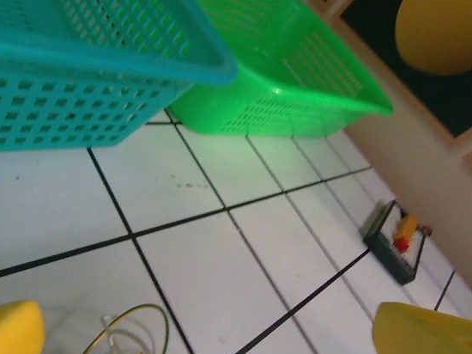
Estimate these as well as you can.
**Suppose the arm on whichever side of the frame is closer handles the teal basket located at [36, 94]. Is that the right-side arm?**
No

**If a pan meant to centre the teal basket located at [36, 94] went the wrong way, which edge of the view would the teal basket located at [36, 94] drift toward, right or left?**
Left

